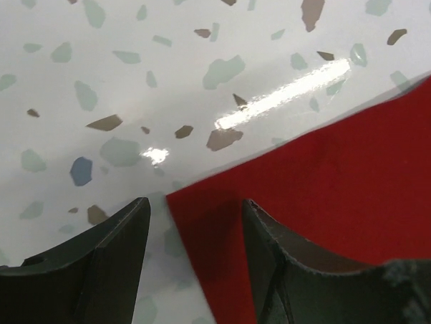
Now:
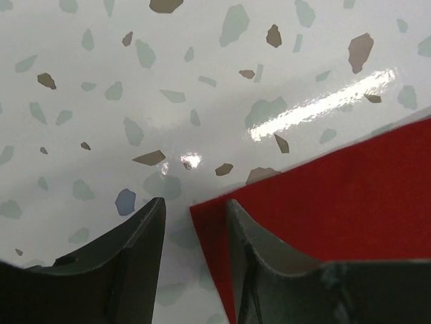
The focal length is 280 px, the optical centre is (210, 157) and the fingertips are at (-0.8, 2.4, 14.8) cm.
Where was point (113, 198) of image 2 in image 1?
[67, 168]
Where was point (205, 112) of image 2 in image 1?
[162, 73]
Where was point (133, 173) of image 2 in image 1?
[88, 140]
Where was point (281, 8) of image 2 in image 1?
out of view
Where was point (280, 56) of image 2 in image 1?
[235, 15]
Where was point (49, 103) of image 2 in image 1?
out of view
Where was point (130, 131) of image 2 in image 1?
[82, 95]
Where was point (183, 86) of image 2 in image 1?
[137, 46]
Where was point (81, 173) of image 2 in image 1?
[29, 142]
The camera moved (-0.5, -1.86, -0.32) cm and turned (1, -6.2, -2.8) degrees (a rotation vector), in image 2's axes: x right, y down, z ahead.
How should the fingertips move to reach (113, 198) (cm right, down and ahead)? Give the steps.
In image 1: (67, 168)
Lens distortion: small
Without the rotation = (67, 168) rotated by (-1, 6.2, 2.8) degrees = (103, 166)
Shift in y = 166 - 198 = -32 px
Pixels from centre = 166 - 157 = 9 px
Depth = (focal length * move down - pixels from centre * move ahead) / shift = (280 * (-1.86) - 9 * (-0.32)) / (-32) = (-520.8 - (-2.88)) / (-32) = -517.92 / (-32) = 16.2 cm
Right of the camera = (x - centre x) * depth / focal length = (113 - 210) * 16.2 / 280 = -5.6 cm
Down from the camera = (y - centre y) * depth / focal length = (198 - 157) * 16.2 / 280 = 2.4 cm
Offset = (right, down, depth) - fingertips = (-5.6, 2.4, 16.2) - (-0.8, 2.4, 14.8) = (-4.8, 0.0, 1.4) cm
Between the fingers? maybe
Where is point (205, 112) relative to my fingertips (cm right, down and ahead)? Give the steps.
In image 1: (162, 73)
Lens distortion: small
Without the rotation = (162, 73) rotated by (-1, 6.2, 2.8) degrees = (197, 78)
Shift in y = 78 - 112 = -34 px
Pixels from centre = 78 - 157 = -79 px
Depth = (focal length * move down - pixels from centre * move ahead) / shift = (280 * (-1.86) - (-79) * (-0.32)) / (-34) = (-520.8 - 25.28) / (-34) = -546.08 / (-34) = 16.1 cm
Right of the camera = (x - centre x) * depth / focal length = (205 - 210) * 16.1 / 280 = -0.3 cm
Down from the camera = (y - centre y) * depth / focal length = (112 - 157) * 16.1 / 280 = -2.6 cm
Offset = (right, down, depth) - fingertips = (-0.3, -2.6, 16.1) - (-0.8, 2.4, 14.8) = (0.5, -5.0, 1.3) cm
Between the fingers? no
